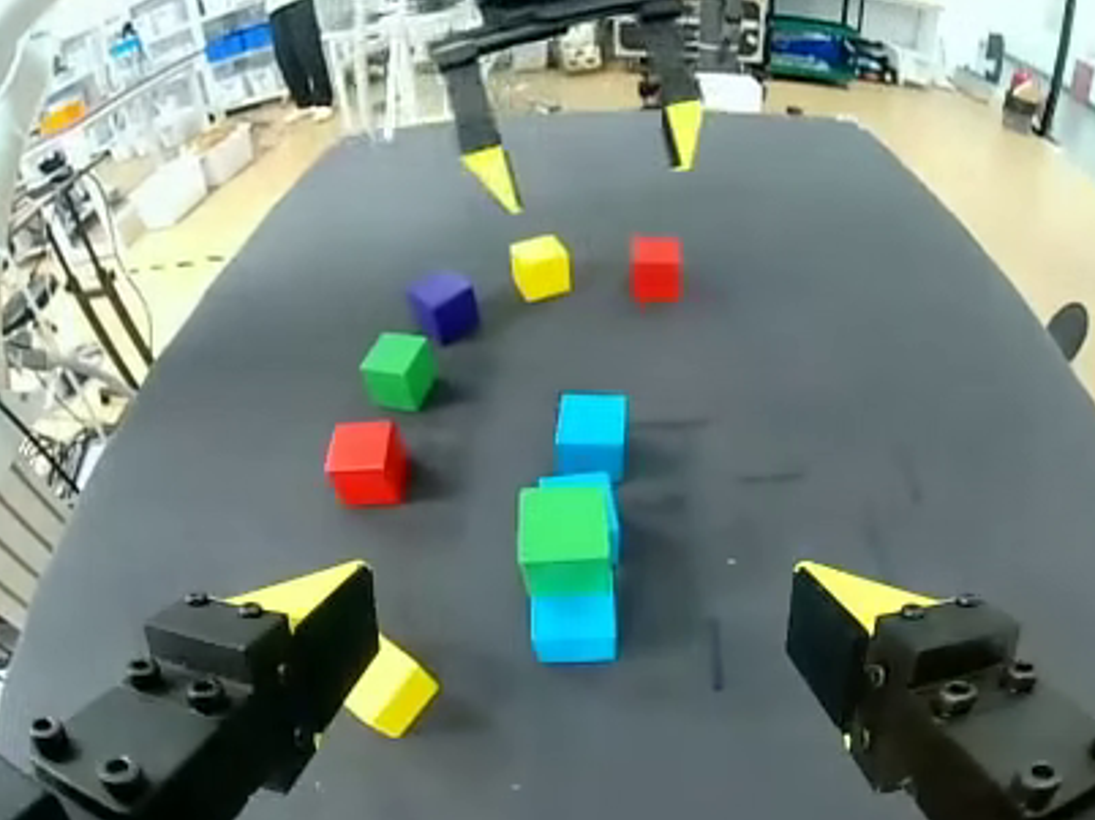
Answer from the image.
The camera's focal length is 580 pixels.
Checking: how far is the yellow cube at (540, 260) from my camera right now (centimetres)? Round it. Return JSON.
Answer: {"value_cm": 36}
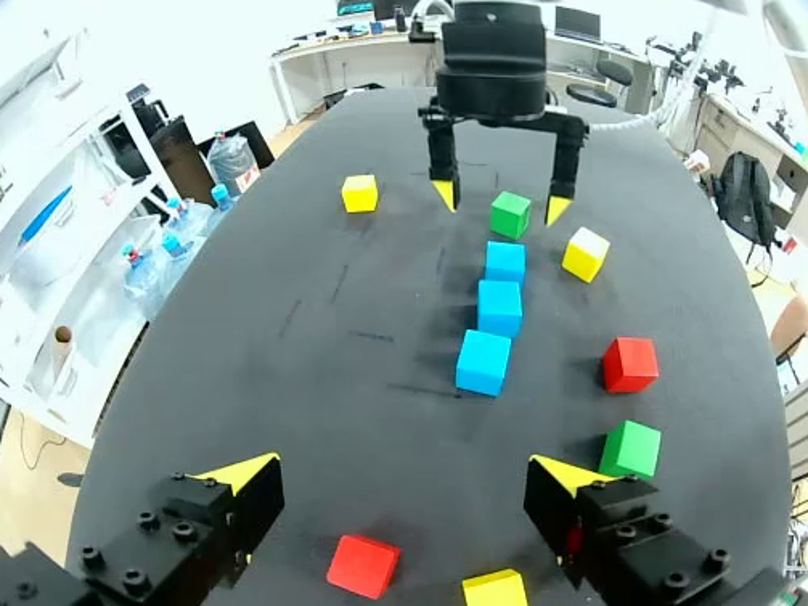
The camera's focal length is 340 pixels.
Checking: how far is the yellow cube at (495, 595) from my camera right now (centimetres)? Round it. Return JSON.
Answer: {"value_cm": 13}
